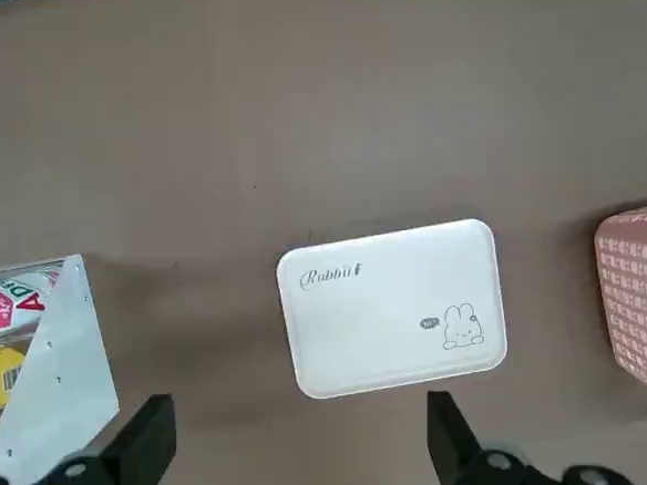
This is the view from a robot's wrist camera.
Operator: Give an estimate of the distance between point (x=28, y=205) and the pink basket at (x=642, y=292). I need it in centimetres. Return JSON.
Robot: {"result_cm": 80.0}
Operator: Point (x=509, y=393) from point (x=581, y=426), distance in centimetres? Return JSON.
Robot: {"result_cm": 12.4}
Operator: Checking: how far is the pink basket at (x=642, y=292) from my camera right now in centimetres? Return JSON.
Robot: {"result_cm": 49.9}
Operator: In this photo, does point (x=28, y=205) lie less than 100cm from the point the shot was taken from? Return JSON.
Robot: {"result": true}
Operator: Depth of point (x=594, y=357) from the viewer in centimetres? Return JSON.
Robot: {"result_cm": 61.9}
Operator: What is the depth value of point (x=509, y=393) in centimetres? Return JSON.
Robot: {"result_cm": 62.4}
